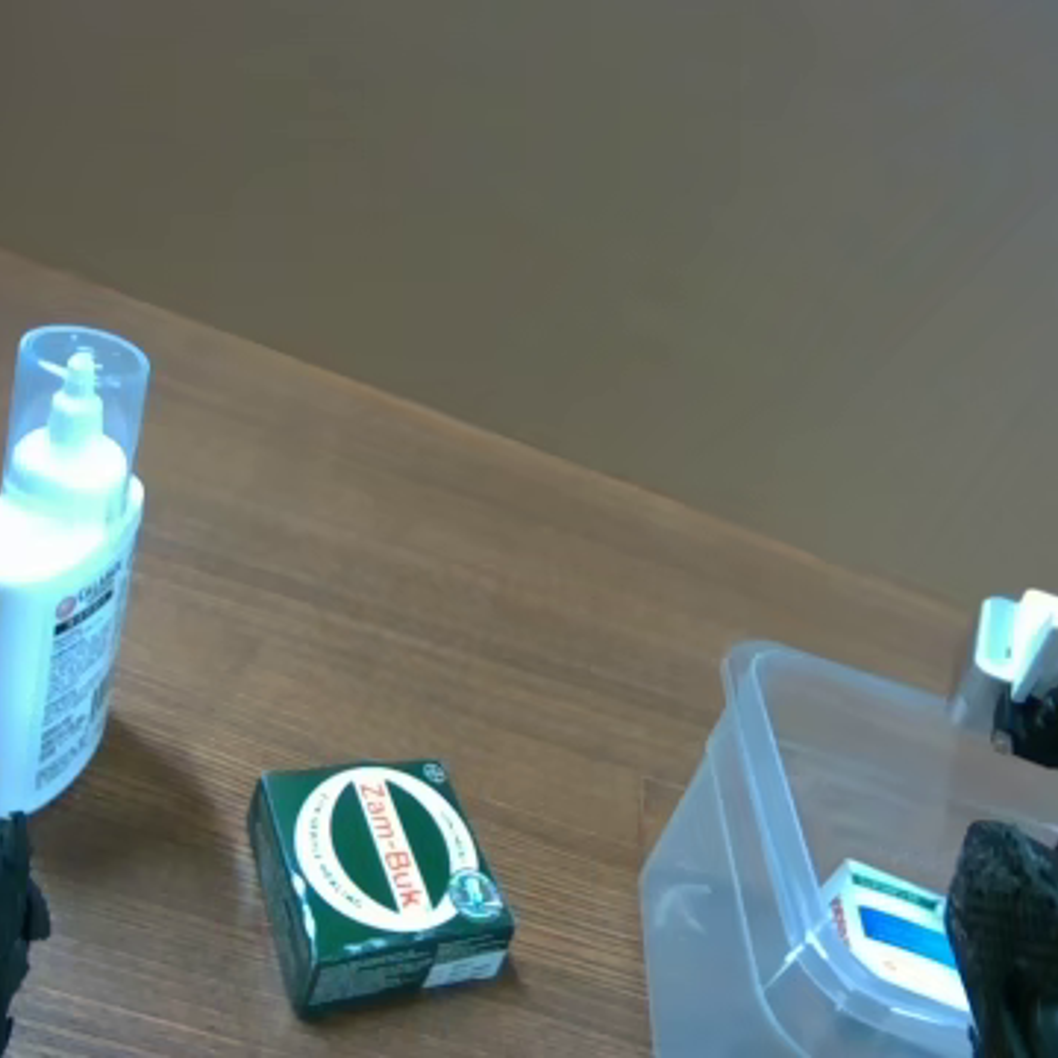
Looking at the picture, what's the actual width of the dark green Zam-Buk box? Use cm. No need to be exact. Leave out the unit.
6
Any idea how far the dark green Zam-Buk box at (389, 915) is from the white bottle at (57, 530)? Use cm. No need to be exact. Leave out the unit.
13
